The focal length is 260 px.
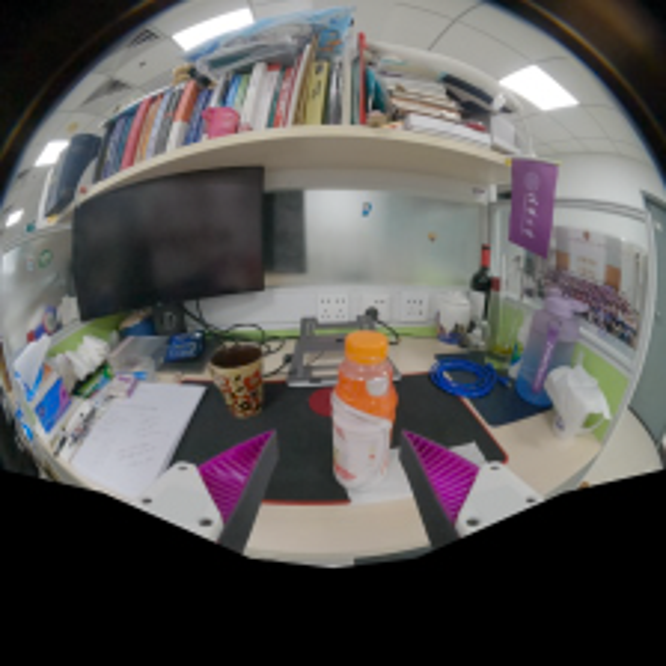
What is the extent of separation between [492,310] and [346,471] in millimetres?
560

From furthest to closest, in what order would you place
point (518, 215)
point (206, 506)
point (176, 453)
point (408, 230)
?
point (408, 230) → point (518, 215) → point (176, 453) → point (206, 506)

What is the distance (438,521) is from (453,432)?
345 millimetres

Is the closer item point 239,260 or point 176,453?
point 176,453

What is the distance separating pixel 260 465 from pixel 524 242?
0.560 m

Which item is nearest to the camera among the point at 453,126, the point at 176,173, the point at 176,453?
the point at 176,453

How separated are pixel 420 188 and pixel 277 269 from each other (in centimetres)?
45.2

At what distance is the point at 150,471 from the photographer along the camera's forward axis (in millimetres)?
248

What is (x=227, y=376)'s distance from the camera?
1.188 ft

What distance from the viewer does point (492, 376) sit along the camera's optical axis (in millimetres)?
494

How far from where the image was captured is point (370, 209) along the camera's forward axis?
632mm

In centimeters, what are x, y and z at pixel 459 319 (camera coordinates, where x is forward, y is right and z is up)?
(61.6, 32.1, 3.1)

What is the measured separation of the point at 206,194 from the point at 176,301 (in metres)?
0.268

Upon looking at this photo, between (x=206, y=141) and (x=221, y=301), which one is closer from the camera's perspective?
(x=206, y=141)

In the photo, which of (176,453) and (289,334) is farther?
(289,334)

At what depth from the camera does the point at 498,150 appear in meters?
0.387

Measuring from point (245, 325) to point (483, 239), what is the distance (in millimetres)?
750

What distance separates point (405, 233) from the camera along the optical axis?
659mm

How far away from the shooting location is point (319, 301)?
2.252 feet

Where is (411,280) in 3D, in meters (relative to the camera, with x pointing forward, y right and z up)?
(0.707, 0.219, 0.144)

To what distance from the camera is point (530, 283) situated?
48.0 cm

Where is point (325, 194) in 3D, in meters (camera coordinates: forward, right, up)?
(0.612, -0.024, 0.357)

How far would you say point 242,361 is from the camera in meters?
0.443
